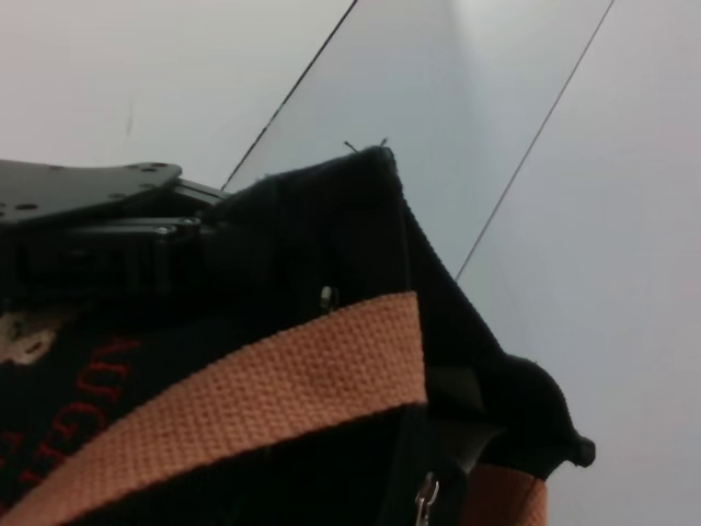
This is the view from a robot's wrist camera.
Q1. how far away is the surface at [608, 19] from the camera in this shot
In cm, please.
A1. 79.1 cm.

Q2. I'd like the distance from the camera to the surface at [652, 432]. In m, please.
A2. 0.533 m.

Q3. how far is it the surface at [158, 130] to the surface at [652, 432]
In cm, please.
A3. 64.7 cm.

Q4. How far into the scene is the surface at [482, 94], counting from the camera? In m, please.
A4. 0.814 m.

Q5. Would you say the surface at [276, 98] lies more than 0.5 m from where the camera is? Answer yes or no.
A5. Yes.

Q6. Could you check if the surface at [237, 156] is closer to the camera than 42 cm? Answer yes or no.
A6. No.

